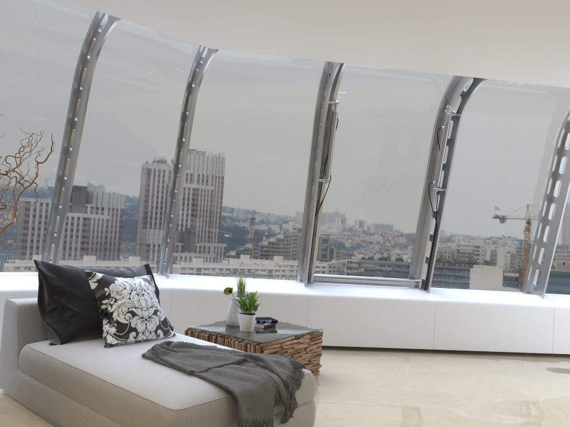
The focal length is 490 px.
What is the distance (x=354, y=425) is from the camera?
3437 millimetres

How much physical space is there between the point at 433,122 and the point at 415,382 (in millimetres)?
3012

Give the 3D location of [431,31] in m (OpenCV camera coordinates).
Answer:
(1.11, -1.38, 3.75)

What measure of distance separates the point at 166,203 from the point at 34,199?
1406mm

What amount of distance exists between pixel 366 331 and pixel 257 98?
2974 mm

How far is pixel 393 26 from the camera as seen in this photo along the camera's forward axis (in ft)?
12.2

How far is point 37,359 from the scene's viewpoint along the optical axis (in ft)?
10.7

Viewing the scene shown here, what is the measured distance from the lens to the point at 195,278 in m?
5.81

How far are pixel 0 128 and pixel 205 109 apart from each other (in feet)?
6.71

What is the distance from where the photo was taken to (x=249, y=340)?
407 cm

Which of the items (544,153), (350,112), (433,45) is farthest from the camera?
(544,153)

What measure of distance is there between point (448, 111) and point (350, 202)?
154 centimetres

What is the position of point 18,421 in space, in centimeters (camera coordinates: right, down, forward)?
(-169, 132, 313)

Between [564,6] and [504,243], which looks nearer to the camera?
[564,6]

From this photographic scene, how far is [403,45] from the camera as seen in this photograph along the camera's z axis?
403 cm

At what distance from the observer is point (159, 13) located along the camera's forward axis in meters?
3.73

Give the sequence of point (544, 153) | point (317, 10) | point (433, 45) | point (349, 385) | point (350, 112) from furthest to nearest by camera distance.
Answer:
point (544, 153), point (350, 112), point (349, 385), point (433, 45), point (317, 10)

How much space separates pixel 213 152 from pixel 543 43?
3451 mm

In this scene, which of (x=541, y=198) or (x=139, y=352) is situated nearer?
(x=139, y=352)

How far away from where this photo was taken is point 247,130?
18.7 ft

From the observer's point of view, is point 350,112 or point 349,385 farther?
point 350,112

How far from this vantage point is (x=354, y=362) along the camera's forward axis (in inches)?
206

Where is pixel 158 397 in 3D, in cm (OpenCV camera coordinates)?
(-64, 94, 250)
